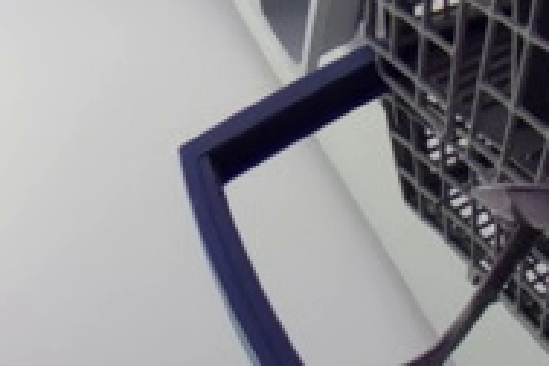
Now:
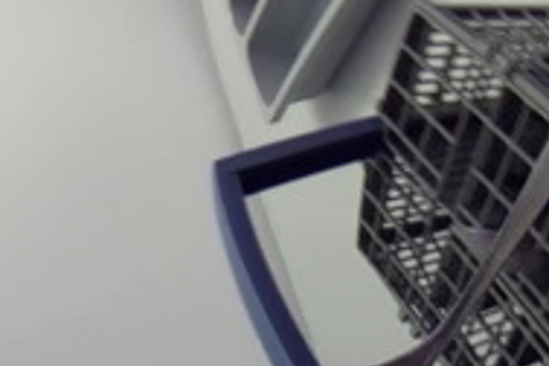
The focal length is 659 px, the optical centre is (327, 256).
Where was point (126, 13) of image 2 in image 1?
[148, 8]
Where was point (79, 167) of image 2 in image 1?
[134, 176]
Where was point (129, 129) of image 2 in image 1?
[177, 124]
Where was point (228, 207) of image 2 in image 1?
[196, 201]
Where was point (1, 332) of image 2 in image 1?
[88, 363]
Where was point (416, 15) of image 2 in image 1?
out of view
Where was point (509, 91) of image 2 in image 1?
out of view
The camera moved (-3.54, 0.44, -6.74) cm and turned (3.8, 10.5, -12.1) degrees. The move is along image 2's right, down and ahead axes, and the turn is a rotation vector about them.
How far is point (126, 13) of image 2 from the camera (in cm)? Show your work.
In image 1: (148, 8)
Lens distortion: too large to triangulate
Depth ~ 88.8 cm
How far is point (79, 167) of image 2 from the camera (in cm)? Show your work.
In image 1: (134, 176)
Lens distortion: too large to triangulate
Depth ~ 79.4 cm
